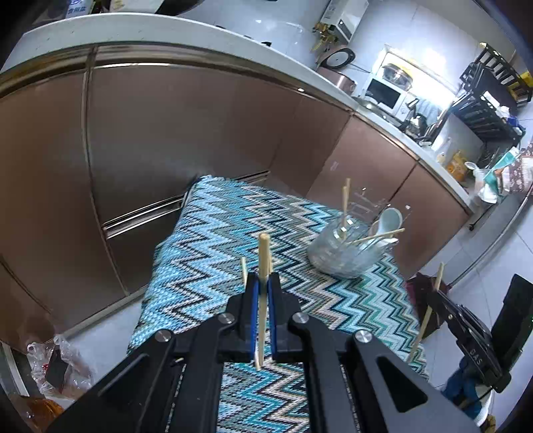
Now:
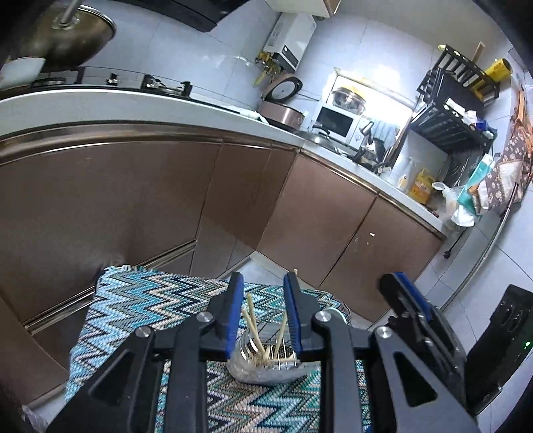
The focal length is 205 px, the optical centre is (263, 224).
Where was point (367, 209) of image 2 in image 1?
[407, 173]
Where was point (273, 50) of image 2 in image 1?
[330, 23]
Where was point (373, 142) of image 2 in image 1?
[417, 117]
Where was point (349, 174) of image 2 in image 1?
[395, 140]
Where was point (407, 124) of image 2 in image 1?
[449, 107]
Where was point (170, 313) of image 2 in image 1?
[260, 214]
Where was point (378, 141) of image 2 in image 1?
[422, 117]
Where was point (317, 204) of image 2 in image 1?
[365, 162]
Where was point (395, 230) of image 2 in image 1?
[430, 197]
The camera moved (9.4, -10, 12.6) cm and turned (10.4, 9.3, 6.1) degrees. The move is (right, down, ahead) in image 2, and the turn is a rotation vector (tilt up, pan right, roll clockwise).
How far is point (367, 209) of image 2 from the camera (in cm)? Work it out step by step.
Match in image 1: (407, 173)
Lens distortion: too large to triangulate
Depth by eye ≈ 90.4 cm
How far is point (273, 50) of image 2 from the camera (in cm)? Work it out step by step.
Match in image 1: (330, 23)
Lens distortion: too large to triangulate
Depth by eye ≈ 97.0 cm
